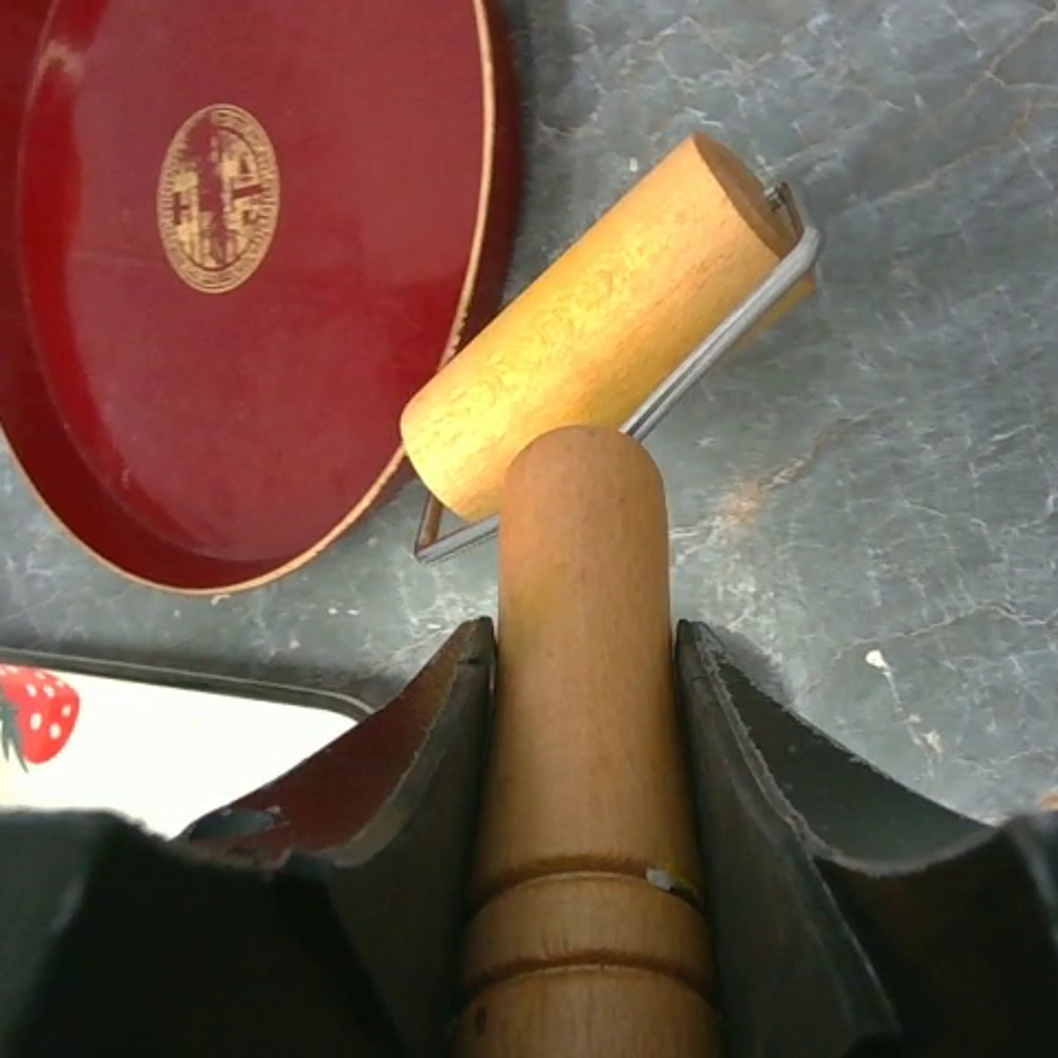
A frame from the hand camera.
From the image, the width of the wooden roller at (567, 362) is estimated at 3 cm.
The image puts the wooden roller at (567, 362) at a depth of 20 cm.
Along its longest axis, the wooden roller at (567, 362) measures 10 cm.
